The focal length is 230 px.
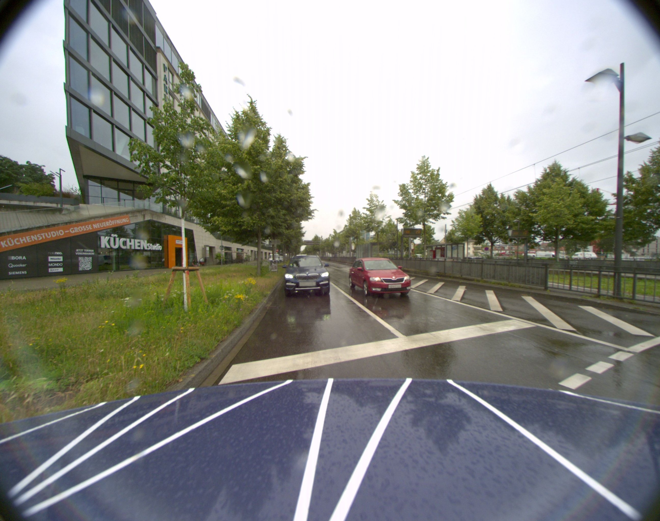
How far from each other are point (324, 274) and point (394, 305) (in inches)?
143

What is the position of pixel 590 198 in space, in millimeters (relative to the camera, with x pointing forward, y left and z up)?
(28329, -31634, 7948)

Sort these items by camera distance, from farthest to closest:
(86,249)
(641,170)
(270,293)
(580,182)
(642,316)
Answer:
(580,182), (641,170), (86,249), (270,293), (642,316)

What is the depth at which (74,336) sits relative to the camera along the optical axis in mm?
4155

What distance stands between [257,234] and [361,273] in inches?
324

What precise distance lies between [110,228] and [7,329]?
20.5 meters

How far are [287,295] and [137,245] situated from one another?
22.0m

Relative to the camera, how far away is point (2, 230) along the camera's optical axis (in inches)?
536

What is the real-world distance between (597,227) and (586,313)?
28.7 meters

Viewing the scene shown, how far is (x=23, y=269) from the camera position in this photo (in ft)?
45.6

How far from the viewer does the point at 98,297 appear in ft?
22.7

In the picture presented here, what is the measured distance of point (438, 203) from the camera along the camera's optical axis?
15.4 meters

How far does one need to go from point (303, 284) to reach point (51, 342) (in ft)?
20.0

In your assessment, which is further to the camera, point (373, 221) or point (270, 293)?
point (373, 221)

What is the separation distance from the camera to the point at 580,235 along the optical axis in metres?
27.3

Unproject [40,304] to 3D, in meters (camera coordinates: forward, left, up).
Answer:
(6.31, 7.92, -1.13)

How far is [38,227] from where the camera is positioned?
1477cm

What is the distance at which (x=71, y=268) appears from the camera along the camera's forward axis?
1662 centimetres

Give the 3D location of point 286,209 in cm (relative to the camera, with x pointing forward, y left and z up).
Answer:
(1531, 293, 353)

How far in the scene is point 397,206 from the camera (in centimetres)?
1711

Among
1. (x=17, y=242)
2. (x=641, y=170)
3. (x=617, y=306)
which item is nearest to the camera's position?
(x=617, y=306)

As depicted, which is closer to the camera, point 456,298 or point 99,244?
point 456,298

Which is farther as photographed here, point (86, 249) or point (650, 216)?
point (650, 216)
